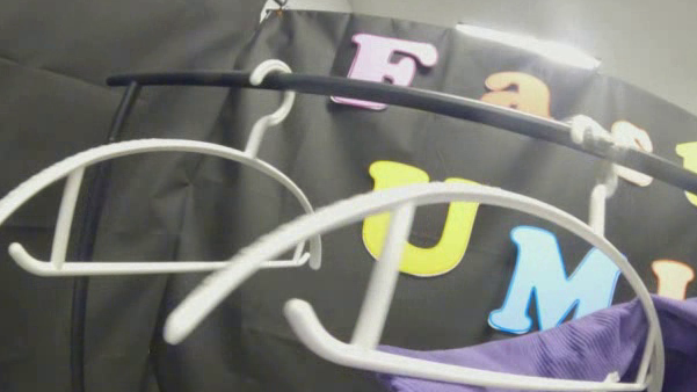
**From this vantage point, how far off is point (341, 34)? [cm]**
129.1

**Determine the distance from point (110, 203) to point (23, 322). [cm]**
42.8

**Give the 3D distance separating point (31, 136) and point (341, 34). [cm]**
109.9

**From the camera's point of view, which is nearer: point (376, 1) or point (31, 136)?**
point (31, 136)

**How far is point (376, 1) away from point (342, 241)? [cm]**
335.1

**How far from the camera would you say point (342, 241) is? [cm]**
96.8

